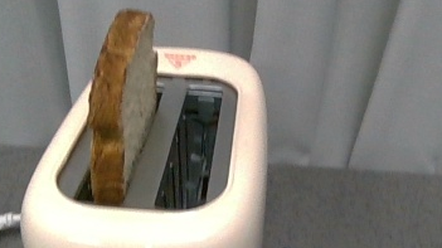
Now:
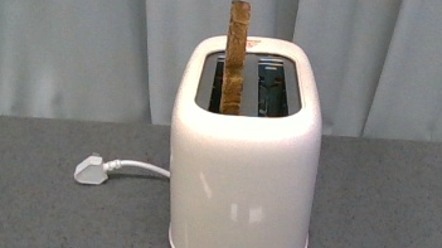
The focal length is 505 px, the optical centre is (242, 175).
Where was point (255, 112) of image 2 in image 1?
[152, 195]
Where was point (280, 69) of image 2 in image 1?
[218, 102]
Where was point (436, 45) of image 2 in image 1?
out of view
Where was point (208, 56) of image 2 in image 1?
hidden
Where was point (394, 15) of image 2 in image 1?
[390, 15]
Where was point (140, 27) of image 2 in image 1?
[54, 26]
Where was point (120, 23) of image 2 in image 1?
[24, 22]
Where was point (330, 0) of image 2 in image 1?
out of view
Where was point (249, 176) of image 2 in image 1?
out of view
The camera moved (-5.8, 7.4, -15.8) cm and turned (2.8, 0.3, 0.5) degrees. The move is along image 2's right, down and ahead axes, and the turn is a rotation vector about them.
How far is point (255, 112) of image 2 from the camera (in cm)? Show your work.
Match in image 1: (152, 195)
Lens distortion: small
Corrected for the turn = (152, 195) rotated by (-2.8, -0.3, -0.5) degrees = (149, 221)
Parallax in y = 221 - 112 = 109 px
Pixels from centre = 221 - 175 = 46 px
Depth = (focal length * move down - pixels from centre * move ahead) / parallax = (505 * 7.4 - 46 * (-15.8)) / 109 = (3737 - (-726.8)) / 109 = 4463.8 / 109 = 41.0 cm
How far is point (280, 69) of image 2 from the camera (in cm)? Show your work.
Match in image 1: (218, 102)
Lens distortion: small
Corrected for the turn = (218, 102) rotated by (-2.8, -0.3, -0.5) degrees = (215, 127)
Parallax in x = 215 - 280 = -65 px
Pixels from centre = 215 - 242 = -27 px
Depth = (focal length * move right - pixels from centre * move ahead) / parallax = (505 * (-5.8) - (-27) * (-15.8)) / (-65) = (-2929 - 426.6) / (-65) = -3355.6 / (-65) = 51.6 cm
